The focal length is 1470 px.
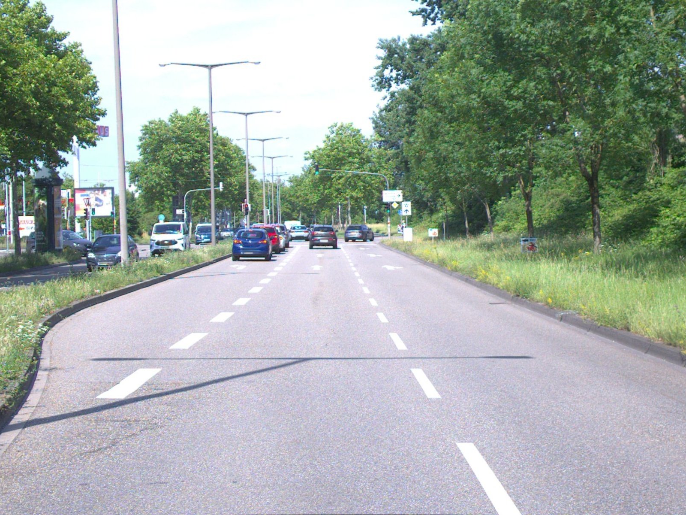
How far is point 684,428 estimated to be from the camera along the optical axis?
11523 mm

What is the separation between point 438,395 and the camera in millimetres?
13806

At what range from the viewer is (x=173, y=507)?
26.5 feet

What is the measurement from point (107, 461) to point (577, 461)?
3124 millimetres

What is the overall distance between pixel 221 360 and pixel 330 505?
9.37 m

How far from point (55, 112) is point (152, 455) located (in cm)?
4817

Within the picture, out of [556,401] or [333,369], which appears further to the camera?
[333,369]

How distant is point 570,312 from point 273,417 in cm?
1452

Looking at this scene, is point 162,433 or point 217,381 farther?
point 217,381

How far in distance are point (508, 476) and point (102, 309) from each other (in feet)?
66.8

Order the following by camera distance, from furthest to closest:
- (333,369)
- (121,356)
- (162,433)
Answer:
(121,356), (333,369), (162,433)

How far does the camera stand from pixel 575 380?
603 inches

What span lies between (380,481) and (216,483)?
999 millimetres

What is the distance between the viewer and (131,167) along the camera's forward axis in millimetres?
42778

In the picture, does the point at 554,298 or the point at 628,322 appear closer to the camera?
the point at 628,322

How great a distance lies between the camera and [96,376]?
15.4 meters

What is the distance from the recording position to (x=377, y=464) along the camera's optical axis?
9650 mm

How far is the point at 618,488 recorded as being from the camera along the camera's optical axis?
8768 millimetres

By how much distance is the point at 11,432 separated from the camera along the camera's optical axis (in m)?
11.0

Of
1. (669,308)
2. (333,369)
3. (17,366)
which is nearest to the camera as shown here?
(17,366)

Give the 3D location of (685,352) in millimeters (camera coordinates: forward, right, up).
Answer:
(17128, 3999, -1104)

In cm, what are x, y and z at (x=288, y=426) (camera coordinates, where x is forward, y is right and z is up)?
(1151, -43, -132)

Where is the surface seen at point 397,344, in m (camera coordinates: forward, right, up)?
(20.02, 0.75, -1.18)
